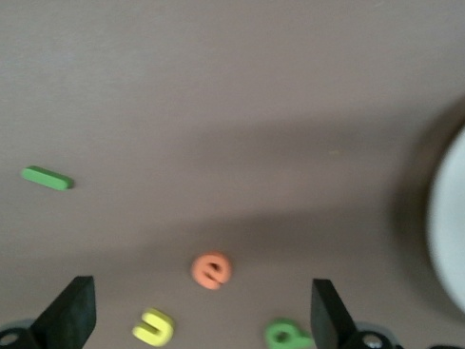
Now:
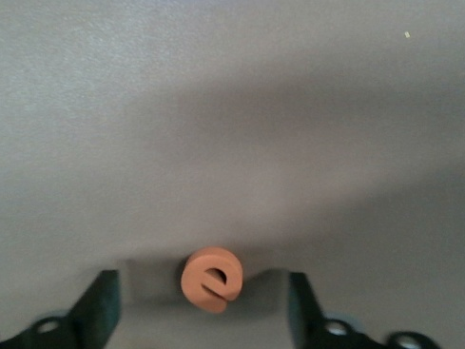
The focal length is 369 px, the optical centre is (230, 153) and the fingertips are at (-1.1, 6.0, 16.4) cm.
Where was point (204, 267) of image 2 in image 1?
[206, 262]
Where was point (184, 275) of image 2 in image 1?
[195, 265]
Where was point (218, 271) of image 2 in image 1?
[215, 264]
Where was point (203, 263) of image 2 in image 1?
[204, 260]
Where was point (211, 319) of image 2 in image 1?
[209, 293]
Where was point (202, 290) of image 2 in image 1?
[204, 275]
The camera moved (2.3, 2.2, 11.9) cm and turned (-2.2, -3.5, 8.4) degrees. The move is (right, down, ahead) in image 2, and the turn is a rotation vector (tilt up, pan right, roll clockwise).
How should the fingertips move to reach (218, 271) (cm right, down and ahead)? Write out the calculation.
In image 1: (215, 264)
Lens distortion: small
Corrected for the turn = (215, 264) rotated by (2.2, 3.5, -8.4) degrees = (253, 248)
Shift in x = 253 − 218 = 35 px
Pixels from centre = 253 − 230 = 23 px
Depth = (focal length × move right − pixels from centre × move ahead) / shift = (369 × 2.3 − 23 × 11.9) / 35 = (848.7 − 273.7) / 35 = 575 / 35 = 16.4 cm
Right of the camera = (x − centre x) × depth / focal length = (218 − 230) × 16.4 / 369 = -0.5 cm
Down from the camera = (y − centre y) × depth / focal length = (271 − 153) × 16.4 / 369 = 5.2 cm
From the fingertips = (right, down, depth) − fingertips = (-0.5, 5.2, 16.4) − (-1.1, 6.0, 16.4) = (0.6, -0.8, 0.0) cm
Between the fingers? yes
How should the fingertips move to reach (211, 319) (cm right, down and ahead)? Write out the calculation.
In image 1: (209, 293)
Lens distortion: small
Corrected for the turn = (209, 293) rotated by (2.2, 3.5, -8.4) degrees = (251, 277)
Shift in y = 277 − 319 = -42 px
Pixels from centre = 277 − 153 = 124 px
Depth = (focal length × move down − pixels from centre × move ahead) / shift = (369 × 2.2 − 124 × 11.9) / (-42) = (811.8 − 1475.6) / (-42) = -663.8 / (-42) = 15.8 cm
Right of the camera = (x − centre x) × depth / focal length = (211 − 230) × 15.8 / 369 = -0.8 cm
Down from the camera = (y − centre y) × depth / focal length = (319 − 153) × 15.8 / 369 = 7.1 cm
From the fingertips = (right, down, depth) − fingertips = (-0.8, 7.1, 15.8) − (-1.1, 6.0, 16.4) = (0.3, 1.1, -0.6) cm
Between the fingers? maybe
